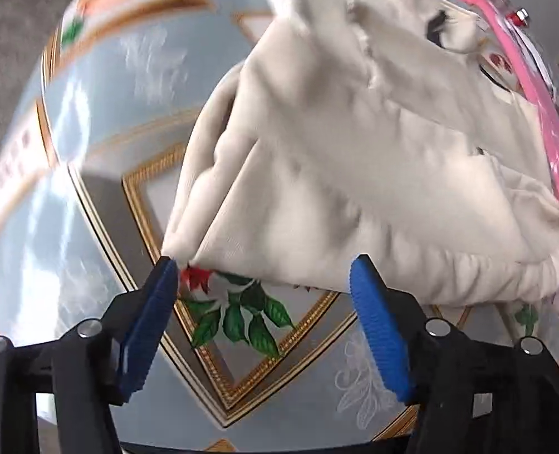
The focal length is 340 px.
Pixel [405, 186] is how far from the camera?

Somewhere near 19.3 centimeters.

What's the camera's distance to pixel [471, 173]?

Approximately 20.9 centimeters.

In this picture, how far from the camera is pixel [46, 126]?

Its depth is about 14.3 centimeters.

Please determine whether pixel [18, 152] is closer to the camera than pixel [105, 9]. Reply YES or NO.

YES

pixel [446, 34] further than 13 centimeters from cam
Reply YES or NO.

YES

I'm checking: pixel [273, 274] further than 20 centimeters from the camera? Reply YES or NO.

NO

